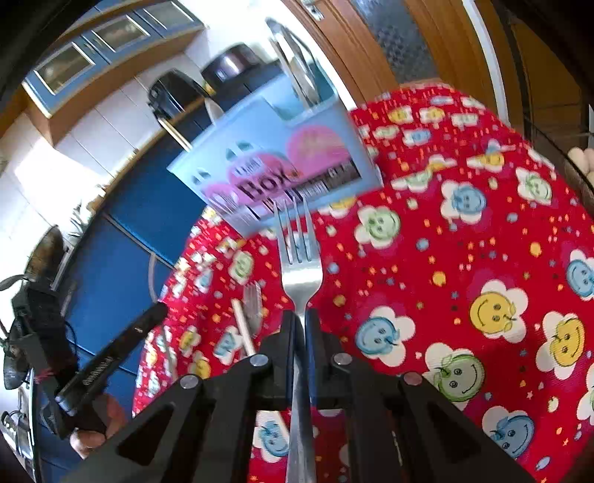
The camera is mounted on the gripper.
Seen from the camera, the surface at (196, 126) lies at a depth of sixty-eight centimetres.
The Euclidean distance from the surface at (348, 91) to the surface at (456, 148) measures one hundred twenty-four centimetres.
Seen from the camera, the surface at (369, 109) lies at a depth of thirty-one centimetres.
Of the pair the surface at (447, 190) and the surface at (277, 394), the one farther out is the surface at (447, 190).
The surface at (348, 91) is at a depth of one hundred five centimetres.
